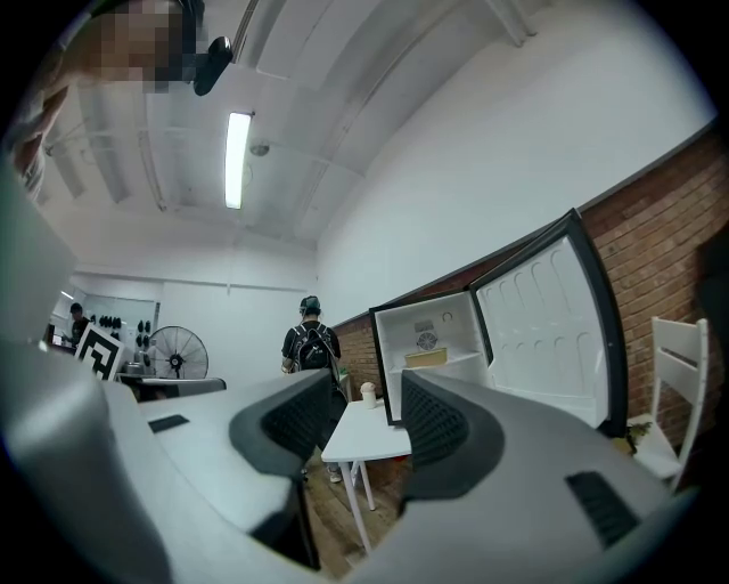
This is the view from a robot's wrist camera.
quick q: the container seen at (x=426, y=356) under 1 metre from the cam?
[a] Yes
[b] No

[a]

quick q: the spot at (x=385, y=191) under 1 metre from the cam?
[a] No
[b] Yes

[a]

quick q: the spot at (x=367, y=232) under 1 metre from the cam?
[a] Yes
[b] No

[b]

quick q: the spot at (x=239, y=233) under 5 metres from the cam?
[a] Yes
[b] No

[a]

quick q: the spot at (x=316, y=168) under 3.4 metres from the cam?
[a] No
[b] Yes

[b]

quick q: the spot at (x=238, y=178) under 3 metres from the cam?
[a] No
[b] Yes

[b]

